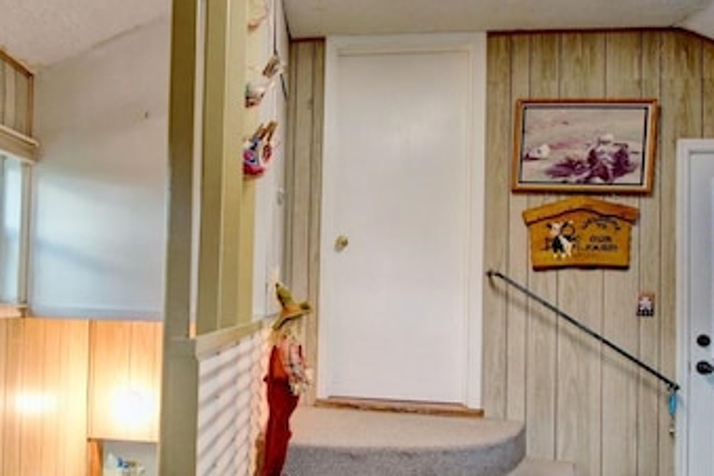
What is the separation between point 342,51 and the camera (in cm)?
367

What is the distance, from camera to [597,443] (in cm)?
358

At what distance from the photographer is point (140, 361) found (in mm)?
3639

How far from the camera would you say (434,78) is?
3704mm

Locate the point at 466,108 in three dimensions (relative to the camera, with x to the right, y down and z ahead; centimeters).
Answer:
(58, -73, 369)

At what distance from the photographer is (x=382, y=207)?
3608 millimetres

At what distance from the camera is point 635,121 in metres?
3.72

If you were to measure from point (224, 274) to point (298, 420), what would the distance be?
4.60ft

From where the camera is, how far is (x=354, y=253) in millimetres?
3581

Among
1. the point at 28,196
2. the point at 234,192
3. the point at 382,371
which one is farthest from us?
the point at 382,371

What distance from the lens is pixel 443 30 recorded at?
12.1ft

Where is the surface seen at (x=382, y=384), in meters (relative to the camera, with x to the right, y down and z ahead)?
(0.12, 0.85, 3.54)

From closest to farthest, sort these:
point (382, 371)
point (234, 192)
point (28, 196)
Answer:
point (234, 192) → point (28, 196) → point (382, 371)

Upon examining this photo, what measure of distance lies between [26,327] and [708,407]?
366 cm

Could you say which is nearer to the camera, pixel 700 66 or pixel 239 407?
pixel 239 407

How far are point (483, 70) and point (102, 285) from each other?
246 centimetres

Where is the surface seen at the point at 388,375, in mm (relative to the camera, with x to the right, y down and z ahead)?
(157, 803, 3543)

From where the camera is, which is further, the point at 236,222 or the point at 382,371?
the point at 382,371

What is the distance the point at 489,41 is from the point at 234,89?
2112 mm

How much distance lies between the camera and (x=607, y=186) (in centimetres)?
369

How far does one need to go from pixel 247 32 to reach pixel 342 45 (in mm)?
1447

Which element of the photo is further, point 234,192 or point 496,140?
point 496,140

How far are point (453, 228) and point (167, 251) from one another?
7.63ft
